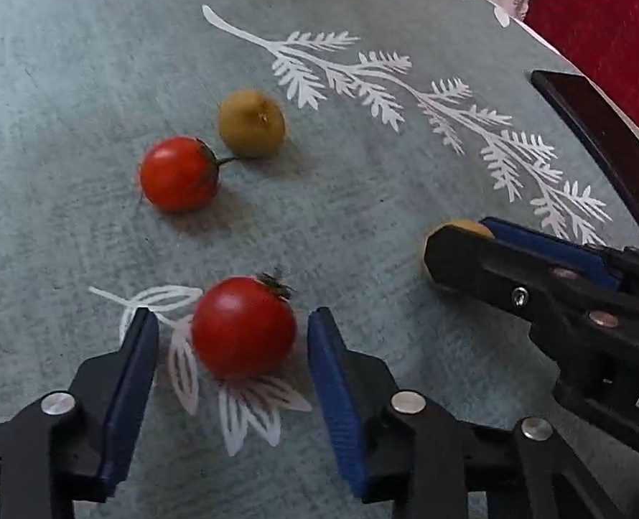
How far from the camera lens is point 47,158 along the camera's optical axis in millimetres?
151

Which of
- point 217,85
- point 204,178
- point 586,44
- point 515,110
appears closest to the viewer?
point 204,178

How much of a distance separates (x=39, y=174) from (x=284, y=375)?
122mm

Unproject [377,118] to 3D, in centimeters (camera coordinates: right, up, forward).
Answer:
(2.9, 6.6, 20.4)

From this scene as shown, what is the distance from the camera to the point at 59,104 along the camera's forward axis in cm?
16.8

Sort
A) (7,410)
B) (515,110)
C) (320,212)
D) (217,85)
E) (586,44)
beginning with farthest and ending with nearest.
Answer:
(586,44), (515,110), (217,85), (320,212), (7,410)

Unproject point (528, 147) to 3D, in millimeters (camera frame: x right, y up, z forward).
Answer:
(121, 58, 225)

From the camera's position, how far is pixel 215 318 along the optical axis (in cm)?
11.2

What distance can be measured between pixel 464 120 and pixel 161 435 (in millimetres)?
206

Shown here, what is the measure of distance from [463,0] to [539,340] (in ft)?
1.135

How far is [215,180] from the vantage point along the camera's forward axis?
0.488ft

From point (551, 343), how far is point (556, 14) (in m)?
1.129

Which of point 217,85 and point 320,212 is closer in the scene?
point 320,212

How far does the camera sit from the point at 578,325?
0.263 feet

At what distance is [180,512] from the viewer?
0.328ft

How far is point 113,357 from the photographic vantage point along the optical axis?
0.091 metres

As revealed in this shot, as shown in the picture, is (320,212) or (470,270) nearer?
(470,270)

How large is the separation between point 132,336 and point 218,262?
0.163 ft

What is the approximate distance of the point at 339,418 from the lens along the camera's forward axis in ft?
0.294

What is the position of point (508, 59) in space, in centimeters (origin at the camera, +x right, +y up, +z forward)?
(14.9, 14.2, 28.6)

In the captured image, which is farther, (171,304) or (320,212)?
(320,212)

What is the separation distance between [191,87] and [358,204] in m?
0.098

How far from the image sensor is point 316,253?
0.512 ft
